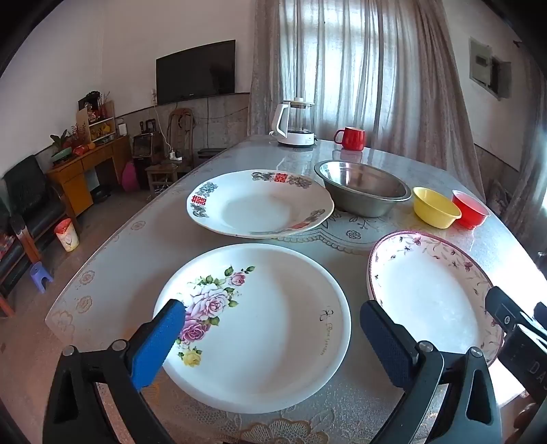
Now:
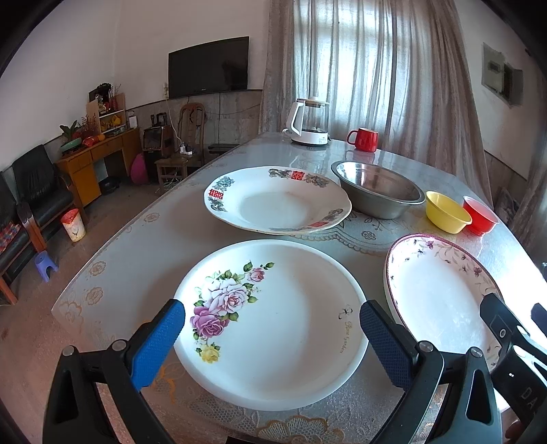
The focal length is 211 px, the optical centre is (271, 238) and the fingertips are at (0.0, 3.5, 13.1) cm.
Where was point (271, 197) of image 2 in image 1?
[254, 200]
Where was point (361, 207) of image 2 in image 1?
[346, 206]
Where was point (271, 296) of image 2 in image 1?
[251, 299]
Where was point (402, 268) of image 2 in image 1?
[387, 266]
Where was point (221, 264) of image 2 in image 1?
[202, 269]
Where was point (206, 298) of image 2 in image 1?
[188, 303]
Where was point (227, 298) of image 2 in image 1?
[208, 303]
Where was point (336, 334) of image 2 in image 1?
[316, 336]
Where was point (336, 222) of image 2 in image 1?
[317, 223]
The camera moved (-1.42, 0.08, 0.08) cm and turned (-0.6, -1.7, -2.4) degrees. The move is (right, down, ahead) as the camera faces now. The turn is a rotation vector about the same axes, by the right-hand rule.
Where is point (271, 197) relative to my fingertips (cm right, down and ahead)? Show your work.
In image 1: (254, 200)
Lens distortion: small
Corrected for the turn = (254, 200) rotated by (0.6, 1.7, 2.4) degrees = (262, 197)
Disparity in x = 262 - 271 = -9 px, too small to triangulate
Estimated depth ≈ 32.1 cm
Right of the camera = (x - centre x) × depth / focal length = (271 - 271) × 32.1 / 211 = 0.0 cm
Down from the camera = (y - centre y) × depth / focal length = (197 - 238) × 32.1 / 211 = -6.2 cm
From the fingertips = (right, down, depth) - fingertips = (0.0, -6.2, 32.1) - (0.0, 3.5, 13.1) = (0.0, -9.7, 19.0) cm
Between the fingers? no
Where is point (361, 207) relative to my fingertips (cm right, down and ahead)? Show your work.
In image 1: (346, 206)
Lens distortion: small
Corrected for the turn = (346, 206) rotated by (0.6, 1.7, 2.4) degrees = (355, 207)
Disparity in x = 355 - 361 = -6 px, too small to triangulate
Estimated depth ≈ 30.1 cm
Right of the camera ≈ 13.9 cm
Down from the camera ≈ -4.8 cm
From the fingertips = (right, down, depth) - fingertips = (13.9, -4.8, 30.1) - (0.0, 3.5, 13.1) = (13.9, -8.3, 17.0) cm
Between the fingers? no
